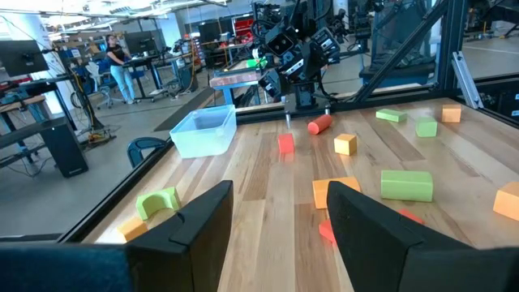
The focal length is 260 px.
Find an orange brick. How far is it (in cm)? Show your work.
Position in the image: (507, 197)
Edge pixels: (506, 185), (506, 216)
Apparent span = 216 − 185 = 31 px
Real span ≈ 3.5 cm
Distance = focal length × real span / apparent span = 260 × 3.5 / 31 = 29.4 cm
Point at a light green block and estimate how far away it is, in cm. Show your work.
Position in the image: (406, 185)
Edge pixels: (406, 200), (407, 171)
Apparent span = √((407 − 406)² + (200 − 171)²) = 29 px
Real span ≈ 3.8 cm
Distance = focal length × real span / apparent span = 260 × 3.8 / 29 = 34.1 cm
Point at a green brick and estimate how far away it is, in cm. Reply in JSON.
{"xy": [390, 114], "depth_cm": 59.9}
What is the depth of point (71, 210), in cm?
223.5
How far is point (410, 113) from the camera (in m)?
0.62
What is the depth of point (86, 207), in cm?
224.8
